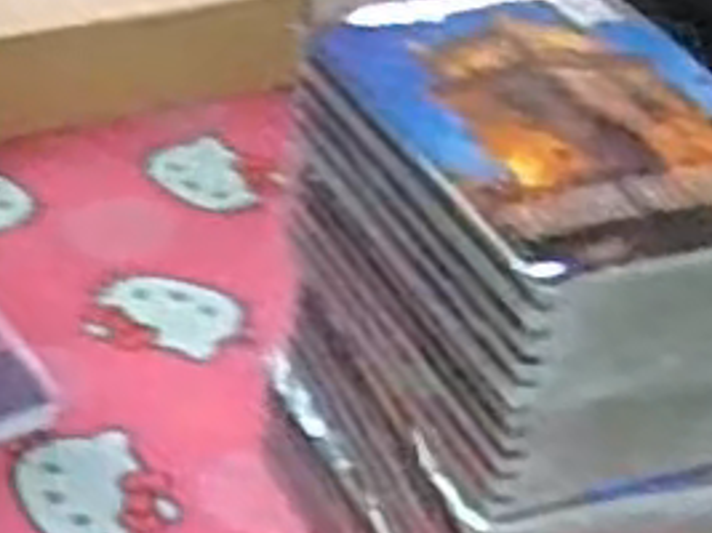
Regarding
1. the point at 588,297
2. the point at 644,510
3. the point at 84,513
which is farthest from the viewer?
the point at 84,513

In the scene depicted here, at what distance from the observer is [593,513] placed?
2.234 ft

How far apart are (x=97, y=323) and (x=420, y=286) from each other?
30.2 cm

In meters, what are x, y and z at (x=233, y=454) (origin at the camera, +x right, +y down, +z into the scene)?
(-0.061, 0.094, 0.847)

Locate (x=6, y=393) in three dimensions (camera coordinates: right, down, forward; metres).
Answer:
(-0.177, 0.064, 0.851)

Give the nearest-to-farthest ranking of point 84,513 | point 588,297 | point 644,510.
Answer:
point 588,297
point 644,510
point 84,513

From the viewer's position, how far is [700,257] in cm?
62.6

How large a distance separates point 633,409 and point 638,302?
0.167ft

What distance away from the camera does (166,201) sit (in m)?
1.04

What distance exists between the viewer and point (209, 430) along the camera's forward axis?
33.97 inches

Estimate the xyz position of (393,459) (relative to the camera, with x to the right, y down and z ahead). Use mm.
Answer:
(16, 81, 719)

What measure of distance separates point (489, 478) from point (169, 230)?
40.4cm

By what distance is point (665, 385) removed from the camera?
655mm

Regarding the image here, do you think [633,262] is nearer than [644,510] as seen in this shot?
Yes

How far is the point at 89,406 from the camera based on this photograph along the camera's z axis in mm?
864

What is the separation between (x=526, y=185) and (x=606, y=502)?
5.27 inches

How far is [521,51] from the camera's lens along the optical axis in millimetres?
721

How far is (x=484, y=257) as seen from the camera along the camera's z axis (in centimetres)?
61.7

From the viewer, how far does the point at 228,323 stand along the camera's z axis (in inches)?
36.98

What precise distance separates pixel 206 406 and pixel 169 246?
152 mm

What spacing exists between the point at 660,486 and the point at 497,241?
14.4 cm
